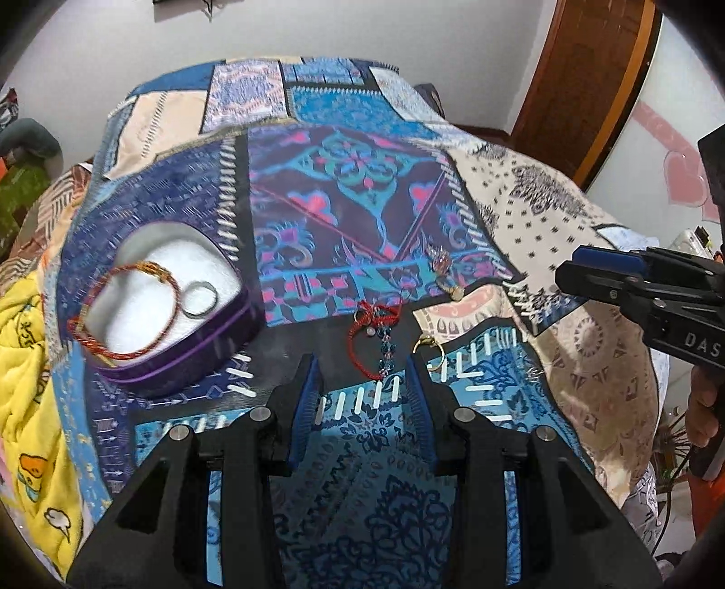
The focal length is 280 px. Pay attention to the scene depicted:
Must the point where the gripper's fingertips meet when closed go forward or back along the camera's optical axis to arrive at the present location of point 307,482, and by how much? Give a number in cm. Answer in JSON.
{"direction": "back", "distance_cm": 3.3}

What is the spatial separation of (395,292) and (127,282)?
0.555 feet

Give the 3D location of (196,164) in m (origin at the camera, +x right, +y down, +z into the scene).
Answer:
(-0.146, -0.112, 0.193)

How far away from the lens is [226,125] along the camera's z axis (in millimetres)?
385

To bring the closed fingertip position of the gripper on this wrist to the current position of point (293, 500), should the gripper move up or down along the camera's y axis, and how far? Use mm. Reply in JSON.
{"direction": "down", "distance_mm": 55}

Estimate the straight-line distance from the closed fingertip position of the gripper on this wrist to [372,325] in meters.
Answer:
0.031

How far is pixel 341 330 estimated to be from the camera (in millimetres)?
151

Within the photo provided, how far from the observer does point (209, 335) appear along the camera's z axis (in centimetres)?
10.9

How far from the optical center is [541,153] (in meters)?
1.485

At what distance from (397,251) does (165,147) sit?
1.437 feet

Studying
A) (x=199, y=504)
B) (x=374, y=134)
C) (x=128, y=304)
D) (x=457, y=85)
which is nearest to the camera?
(x=199, y=504)

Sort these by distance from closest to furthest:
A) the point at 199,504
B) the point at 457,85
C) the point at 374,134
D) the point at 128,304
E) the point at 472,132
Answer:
the point at 199,504
the point at 128,304
the point at 374,134
the point at 457,85
the point at 472,132

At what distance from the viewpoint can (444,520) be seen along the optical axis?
91 millimetres

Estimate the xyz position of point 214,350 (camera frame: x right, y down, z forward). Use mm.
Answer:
(-70, 27, 116)

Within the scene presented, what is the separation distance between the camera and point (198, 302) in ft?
0.400

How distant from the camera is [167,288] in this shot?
0.122m

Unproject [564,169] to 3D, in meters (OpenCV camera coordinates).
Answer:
(1.318, -0.804, 1.345)

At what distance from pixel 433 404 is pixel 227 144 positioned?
0.852 ft

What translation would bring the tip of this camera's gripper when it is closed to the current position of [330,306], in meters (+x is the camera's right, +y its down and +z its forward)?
(-0.019, -0.026, 0.028)

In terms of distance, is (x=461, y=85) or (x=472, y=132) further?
(x=472, y=132)

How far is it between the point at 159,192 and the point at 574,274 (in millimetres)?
300

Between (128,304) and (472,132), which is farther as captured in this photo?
(472,132)

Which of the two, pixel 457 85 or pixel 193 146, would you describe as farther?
pixel 457 85

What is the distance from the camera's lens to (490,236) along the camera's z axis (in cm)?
23.2

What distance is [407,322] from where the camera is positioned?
0.535 feet

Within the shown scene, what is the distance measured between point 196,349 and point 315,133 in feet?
0.738

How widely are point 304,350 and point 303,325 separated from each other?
0.048 ft
